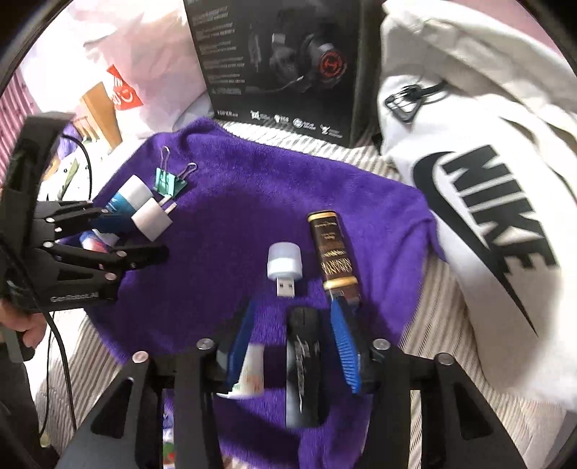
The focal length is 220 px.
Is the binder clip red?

No, it's teal

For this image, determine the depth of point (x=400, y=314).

Close to 112 mm.

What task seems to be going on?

Picking up or sorting small items

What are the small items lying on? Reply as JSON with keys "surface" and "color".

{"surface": "cloth", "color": "purple"}

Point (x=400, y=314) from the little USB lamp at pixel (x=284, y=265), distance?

Straight line: 78 mm.

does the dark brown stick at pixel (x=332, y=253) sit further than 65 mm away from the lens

Yes.

